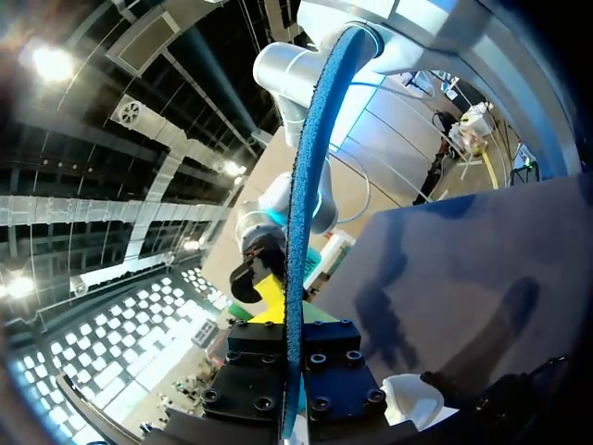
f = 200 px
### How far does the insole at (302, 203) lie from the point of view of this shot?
Maybe 0.063 meters.

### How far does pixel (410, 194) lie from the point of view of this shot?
Maybe 2.037 meters.

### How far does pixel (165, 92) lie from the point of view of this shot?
Maybe 3.476 meters.

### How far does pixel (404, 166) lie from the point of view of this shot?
Maybe 2.041 meters.

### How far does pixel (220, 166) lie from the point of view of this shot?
Maybe 7.470 meters.

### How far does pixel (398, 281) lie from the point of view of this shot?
Maybe 0.433 meters.

